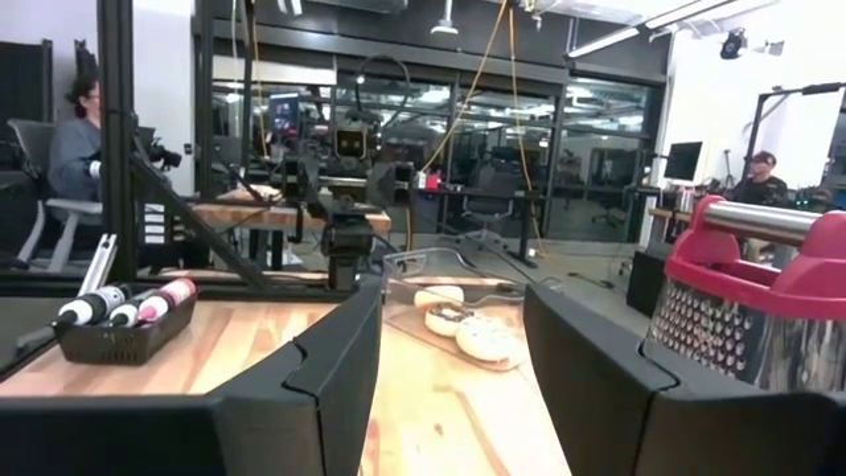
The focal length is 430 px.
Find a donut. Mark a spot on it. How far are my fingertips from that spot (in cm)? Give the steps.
Where the fingertips would meet: pixel (463, 309), depth: about 10.9 cm
Donut: pixel (485, 341), depth: about 59.0 cm
Ahead = object depth - fingertip depth = 59.0 - 10.9 = 48.1 cm
Right of the fingertips: about 7.7 cm
Down from the fingertips: about 12.7 cm
Straight-line distance = sqrt(ahead^2 + right^2 + down^2) = sqrt(48.1^2 + 7.7^2 + 12.7^2) = 50.3 cm
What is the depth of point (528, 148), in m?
4.891
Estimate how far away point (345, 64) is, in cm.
441.8
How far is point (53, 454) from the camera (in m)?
0.034
